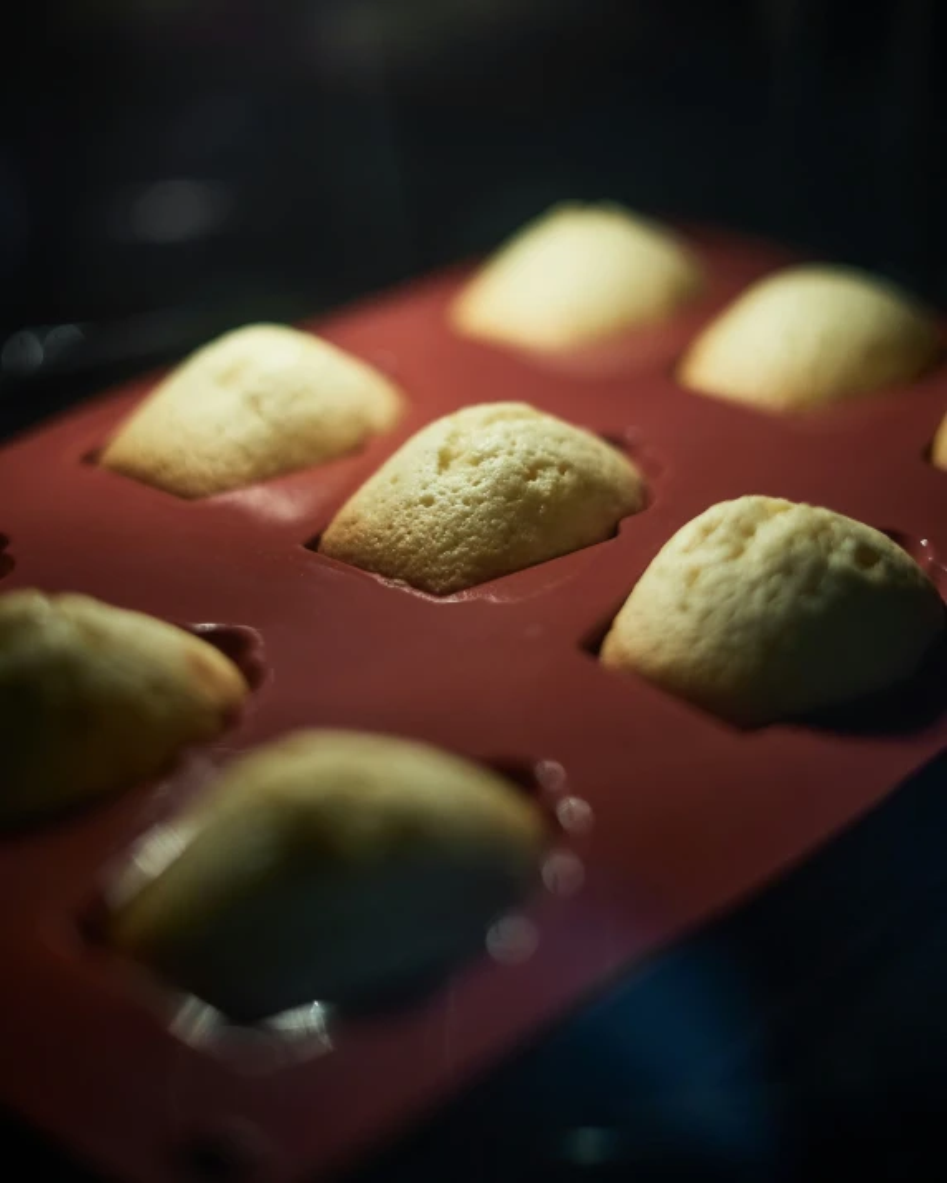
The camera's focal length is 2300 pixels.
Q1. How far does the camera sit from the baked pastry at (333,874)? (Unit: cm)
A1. Approx. 31.6 centimeters

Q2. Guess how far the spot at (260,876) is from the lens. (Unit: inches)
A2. Approx. 12.5 inches

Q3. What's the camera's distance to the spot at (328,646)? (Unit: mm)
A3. Approx. 378 millimeters

